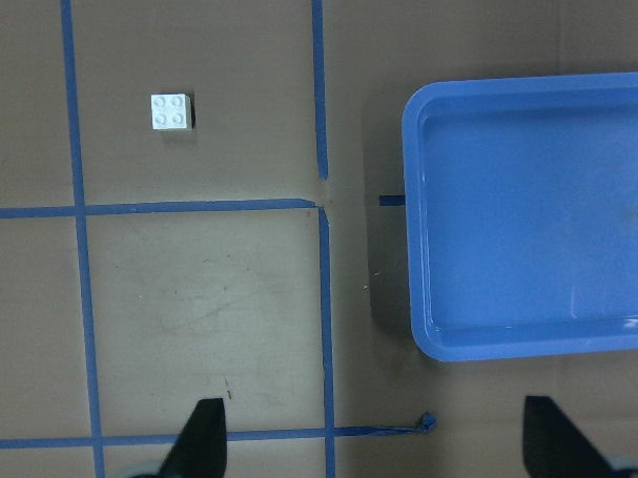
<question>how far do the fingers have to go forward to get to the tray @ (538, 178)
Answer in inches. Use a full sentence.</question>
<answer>The forward distance from the fingertips along the gripper's pointing direction to the tray @ (538, 178) is 13.3 in.</answer>
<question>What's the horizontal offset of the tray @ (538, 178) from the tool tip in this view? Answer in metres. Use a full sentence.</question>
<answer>The side-to-side move that centers the gripper on the tray @ (538, 178) is 0.185 m right.</answer>
